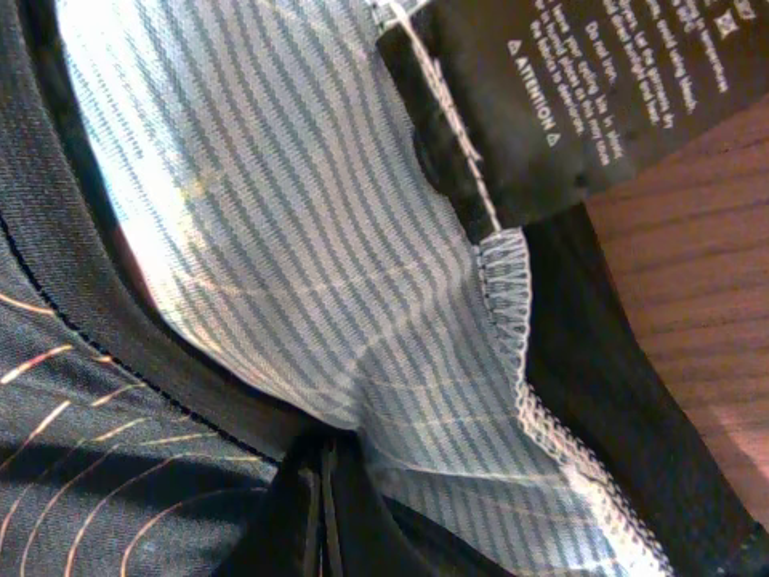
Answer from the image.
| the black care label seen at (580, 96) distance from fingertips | 3 inches |
